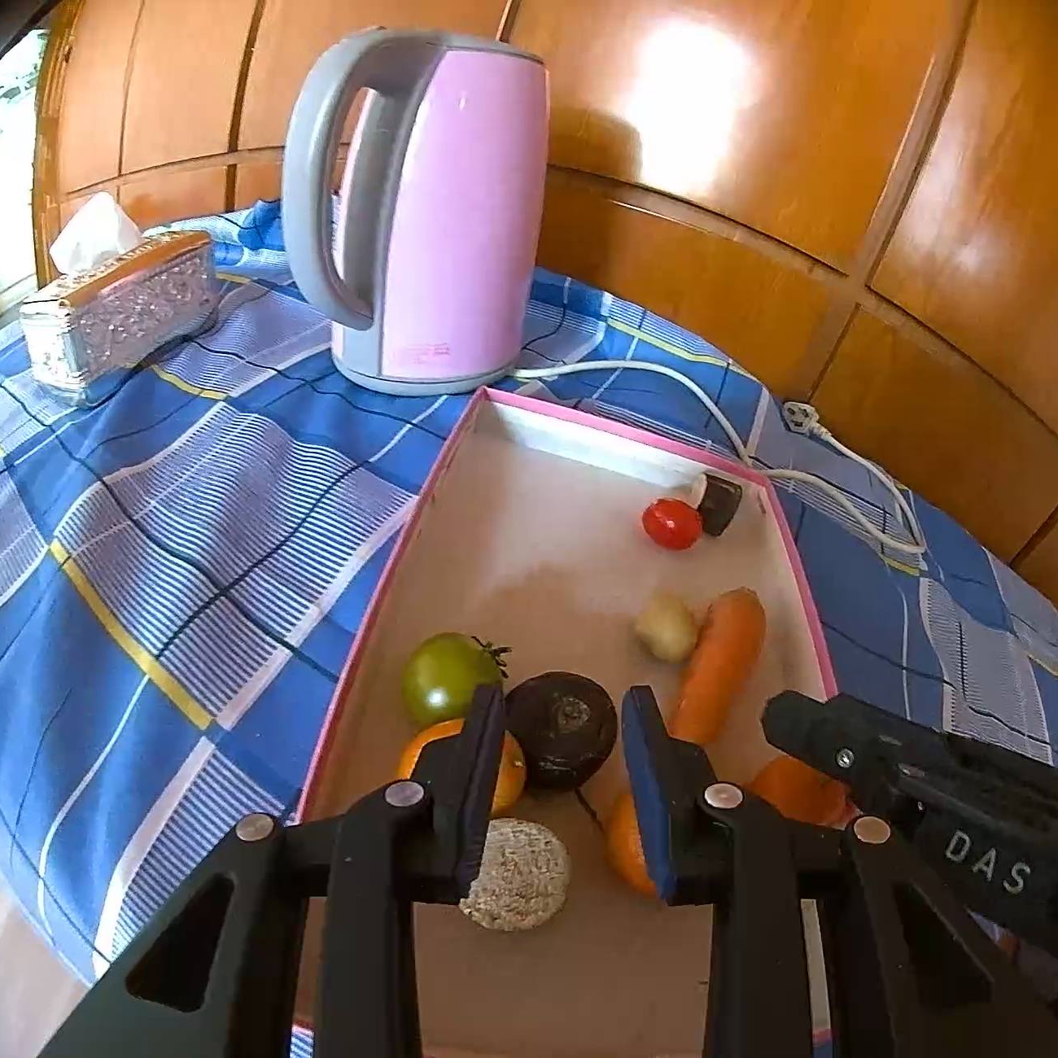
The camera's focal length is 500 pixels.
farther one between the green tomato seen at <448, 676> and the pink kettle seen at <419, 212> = The pink kettle
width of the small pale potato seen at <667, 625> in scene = 3 cm
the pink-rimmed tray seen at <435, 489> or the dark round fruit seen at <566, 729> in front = The dark round fruit
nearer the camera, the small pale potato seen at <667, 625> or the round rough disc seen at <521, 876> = The round rough disc
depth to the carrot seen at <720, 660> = 20 cm
